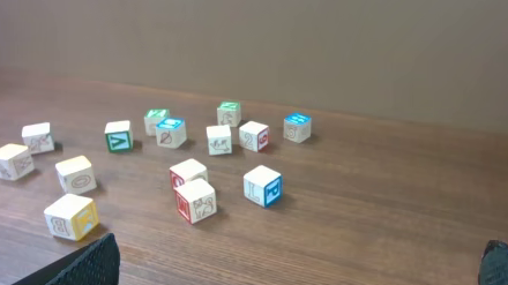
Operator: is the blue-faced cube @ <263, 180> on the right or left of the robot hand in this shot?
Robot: Left
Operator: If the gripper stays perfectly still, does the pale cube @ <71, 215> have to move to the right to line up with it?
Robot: Yes
